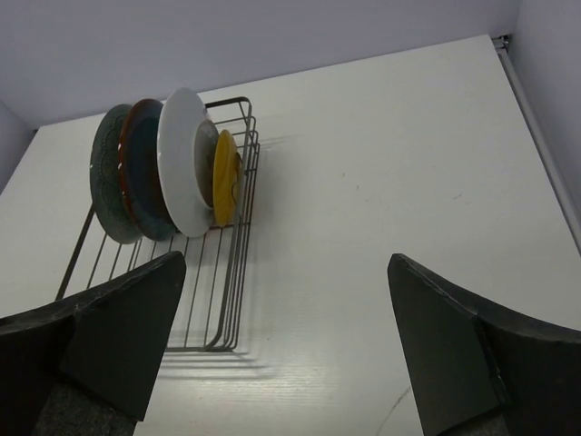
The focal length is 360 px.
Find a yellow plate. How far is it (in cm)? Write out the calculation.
Location: (227, 161)
Opposite edges: (223, 225), (229, 132)
Apparent size = sqrt((229 - 223)^2 + (225 - 132)^2) = 93 px
Actual size ≈ 13.8 cm
Depth = focal length * actual size / apparent size = 360 * 13.8 / 93 = 53.4 cm
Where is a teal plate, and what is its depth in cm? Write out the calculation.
Location: (118, 224)
Opposite edges: (107, 113), (118, 241)
Apparent size = sqrt((118 - 107)^2 + (241 - 113)^2) = 128 px
Actual size ≈ 17.9 cm
Depth = focal length * actual size / apparent size = 360 * 17.9 / 128 = 50.3 cm
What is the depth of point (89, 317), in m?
0.08
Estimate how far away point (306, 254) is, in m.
0.53
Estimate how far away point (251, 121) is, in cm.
67.5
